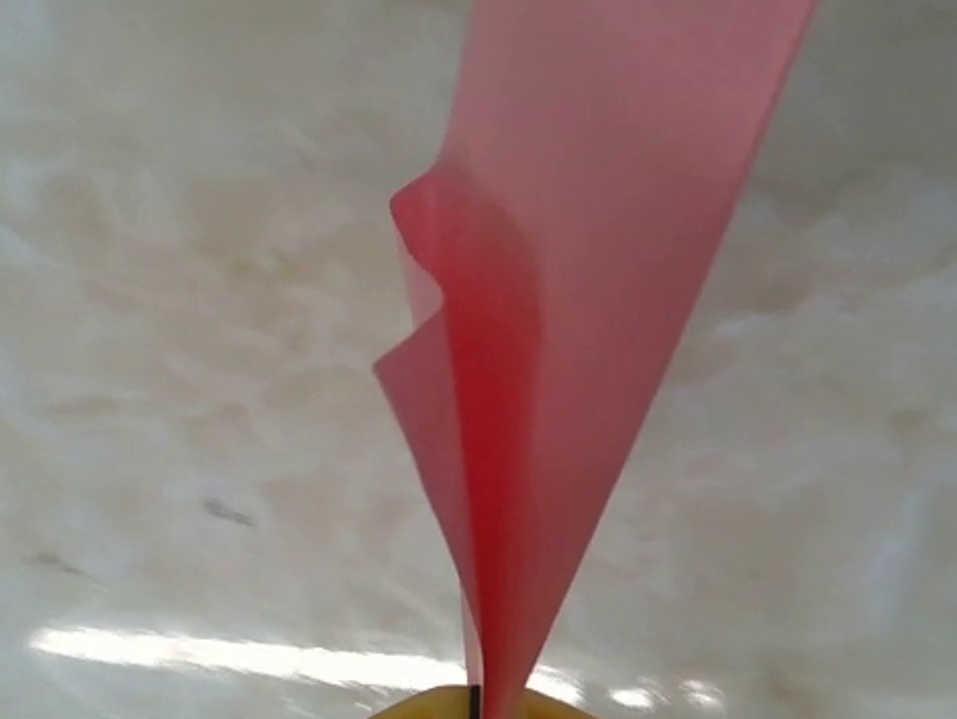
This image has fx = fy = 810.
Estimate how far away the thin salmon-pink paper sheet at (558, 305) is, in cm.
21.8
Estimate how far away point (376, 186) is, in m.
0.21
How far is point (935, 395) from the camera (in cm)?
21.6
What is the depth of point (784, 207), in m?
0.21
